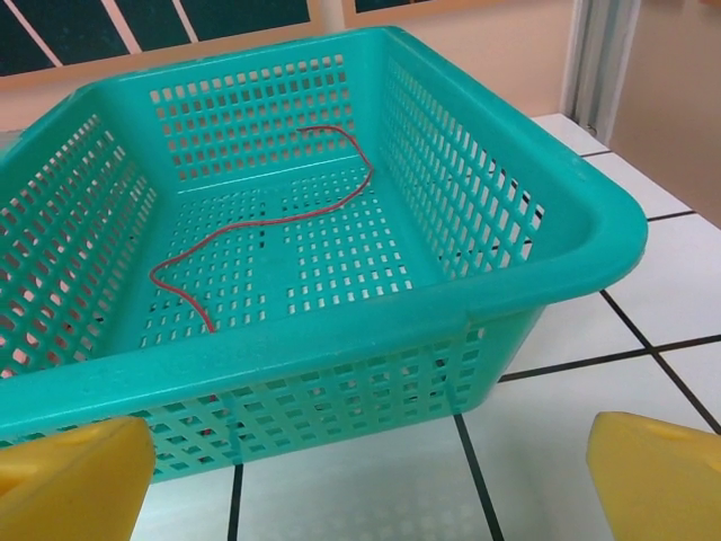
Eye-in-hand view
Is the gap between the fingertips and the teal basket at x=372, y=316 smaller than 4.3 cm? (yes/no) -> yes
